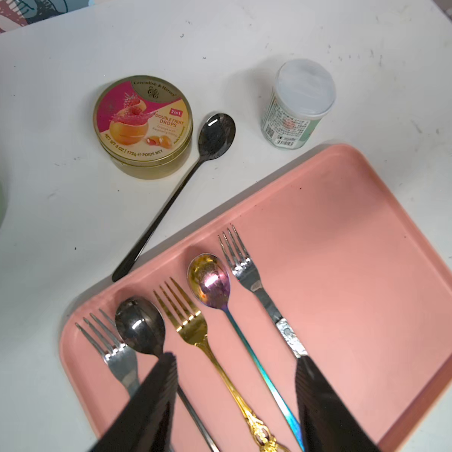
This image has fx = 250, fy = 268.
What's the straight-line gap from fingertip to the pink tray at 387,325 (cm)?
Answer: 25.4 cm
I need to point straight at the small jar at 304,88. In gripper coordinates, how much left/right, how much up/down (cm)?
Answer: right: 6.9 cm, up: 8.4 cm
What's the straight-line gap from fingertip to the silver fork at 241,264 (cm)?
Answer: 17.5 cm
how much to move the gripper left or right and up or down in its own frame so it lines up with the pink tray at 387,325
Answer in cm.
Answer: right: 16.5 cm, down: 13.5 cm
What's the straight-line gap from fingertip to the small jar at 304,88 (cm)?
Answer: 25.4 cm
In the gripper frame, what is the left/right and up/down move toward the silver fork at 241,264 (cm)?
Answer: right: 0.3 cm, down: 7.3 cm
